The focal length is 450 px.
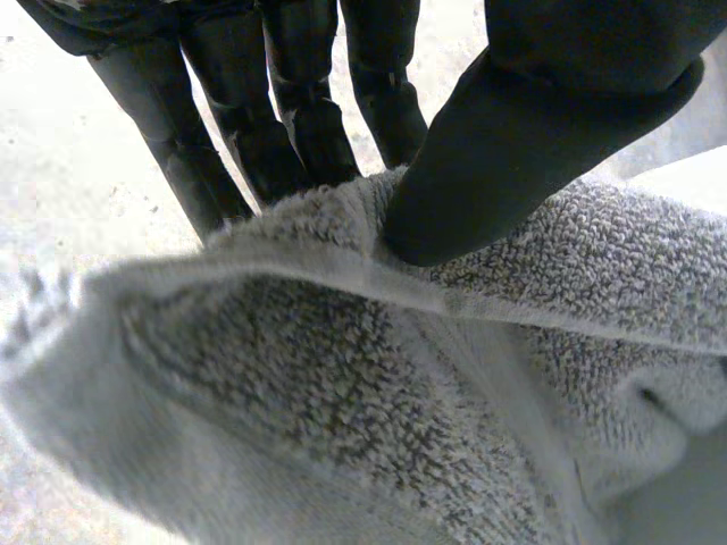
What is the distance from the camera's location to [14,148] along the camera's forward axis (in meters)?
0.614

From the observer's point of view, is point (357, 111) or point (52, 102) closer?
point (52, 102)

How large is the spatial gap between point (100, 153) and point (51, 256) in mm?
162

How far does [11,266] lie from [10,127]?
0.194 m

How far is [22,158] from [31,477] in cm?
43.4

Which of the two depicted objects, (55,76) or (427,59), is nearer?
(55,76)

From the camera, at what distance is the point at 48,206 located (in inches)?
24.44

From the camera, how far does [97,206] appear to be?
64.0 cm

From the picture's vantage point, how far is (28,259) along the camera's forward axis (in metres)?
0.608

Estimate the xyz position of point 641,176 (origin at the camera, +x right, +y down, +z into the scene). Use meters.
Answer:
(0.571, -0.206, 0.913)

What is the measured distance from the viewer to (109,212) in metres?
0.644

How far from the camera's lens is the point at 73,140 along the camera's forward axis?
0.638 meters

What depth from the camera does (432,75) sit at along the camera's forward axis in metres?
0.835

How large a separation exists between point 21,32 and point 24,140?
157mm

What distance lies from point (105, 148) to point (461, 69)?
0.642m

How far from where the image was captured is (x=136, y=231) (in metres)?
0.653

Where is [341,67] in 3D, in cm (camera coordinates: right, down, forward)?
(-4.1, -36.6, 77.8)

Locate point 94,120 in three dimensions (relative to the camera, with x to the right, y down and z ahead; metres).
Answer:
(-0.396, -0.229, 0.649)

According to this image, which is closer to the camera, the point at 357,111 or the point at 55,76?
the point at 55,76

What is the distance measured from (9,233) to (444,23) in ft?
2.662

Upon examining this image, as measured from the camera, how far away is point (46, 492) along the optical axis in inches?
23.23
